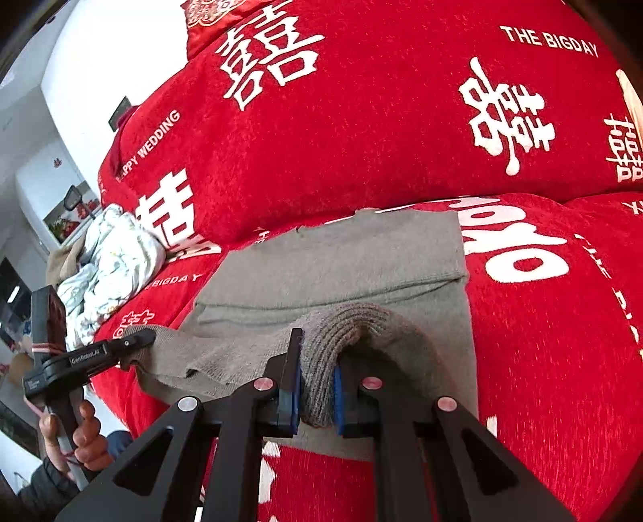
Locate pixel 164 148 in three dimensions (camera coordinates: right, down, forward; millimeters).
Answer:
(-439, -367, 554)

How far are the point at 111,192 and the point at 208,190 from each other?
636mm

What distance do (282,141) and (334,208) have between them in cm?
16.1

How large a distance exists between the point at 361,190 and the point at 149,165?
2.185ft

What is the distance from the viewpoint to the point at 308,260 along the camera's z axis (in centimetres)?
35.9

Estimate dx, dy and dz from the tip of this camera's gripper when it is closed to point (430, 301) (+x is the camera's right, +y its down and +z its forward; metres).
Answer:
(0.111, -0.010, 0.092)

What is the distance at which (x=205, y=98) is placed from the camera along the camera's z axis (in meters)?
0.439

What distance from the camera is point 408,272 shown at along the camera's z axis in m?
0.243

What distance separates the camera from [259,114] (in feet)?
1.311

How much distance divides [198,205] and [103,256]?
0.428 meters

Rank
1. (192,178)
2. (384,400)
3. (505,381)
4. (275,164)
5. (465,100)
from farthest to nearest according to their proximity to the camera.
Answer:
(192,178) → (275,164) → (465,100) → (505,381) → (384,400)

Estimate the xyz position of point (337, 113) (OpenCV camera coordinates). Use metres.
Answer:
(0.037, -0.268, 0.348)

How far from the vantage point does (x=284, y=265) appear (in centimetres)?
37.2

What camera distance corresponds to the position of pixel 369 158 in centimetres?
36.4

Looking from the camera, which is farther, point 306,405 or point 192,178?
point 192,178

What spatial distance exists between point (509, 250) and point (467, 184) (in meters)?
0.166

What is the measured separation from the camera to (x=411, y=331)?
0.417 ft

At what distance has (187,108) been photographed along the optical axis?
0.464 m

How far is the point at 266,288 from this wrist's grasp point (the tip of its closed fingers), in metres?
0.214

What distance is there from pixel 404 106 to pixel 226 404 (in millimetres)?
424

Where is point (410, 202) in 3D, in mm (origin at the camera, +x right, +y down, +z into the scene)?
(175, -132, 416)

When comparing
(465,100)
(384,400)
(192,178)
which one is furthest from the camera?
(192,178)

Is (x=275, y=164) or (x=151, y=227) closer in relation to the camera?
(x=275, y=164)

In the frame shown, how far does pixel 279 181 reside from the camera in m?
0.440

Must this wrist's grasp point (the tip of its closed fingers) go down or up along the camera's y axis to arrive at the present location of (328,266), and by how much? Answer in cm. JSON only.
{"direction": "up", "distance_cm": 4.7}

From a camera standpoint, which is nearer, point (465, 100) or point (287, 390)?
point (287, 390)

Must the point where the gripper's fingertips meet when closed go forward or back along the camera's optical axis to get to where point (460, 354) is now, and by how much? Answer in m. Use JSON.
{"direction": "forward", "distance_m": 0.039}
